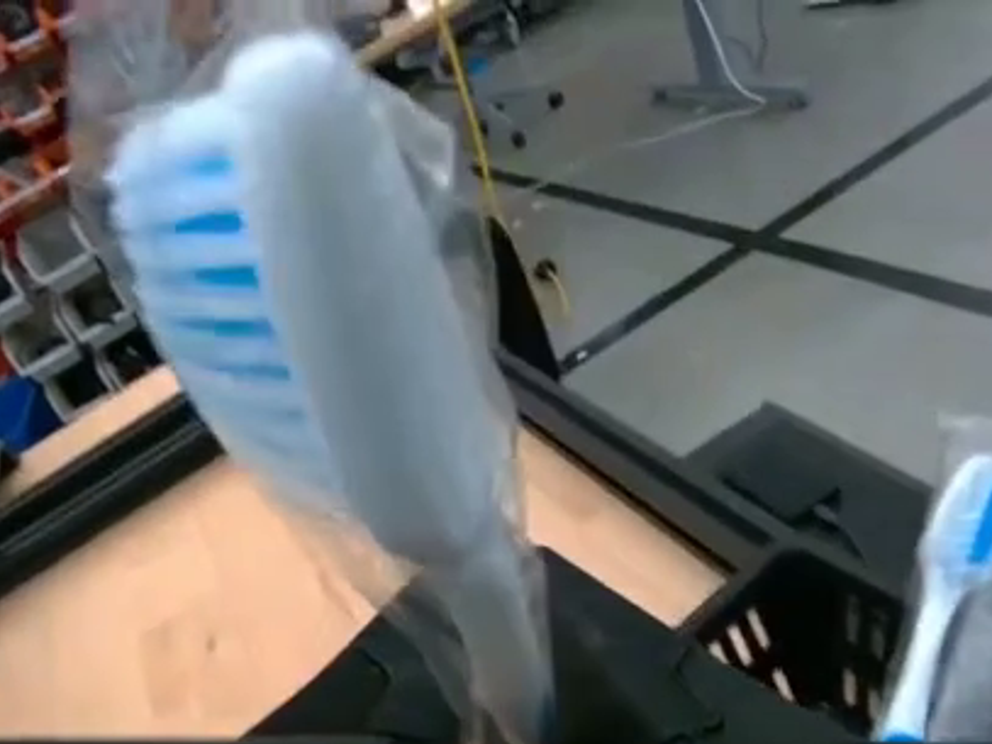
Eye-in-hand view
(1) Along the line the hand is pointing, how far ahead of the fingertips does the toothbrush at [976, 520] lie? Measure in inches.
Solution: 2 in
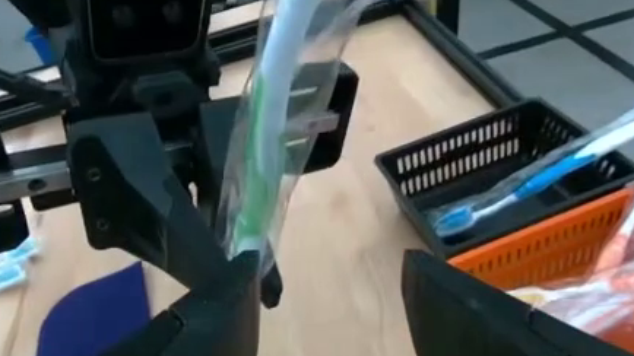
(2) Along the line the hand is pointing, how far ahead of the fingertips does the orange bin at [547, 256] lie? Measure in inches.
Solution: 7 in
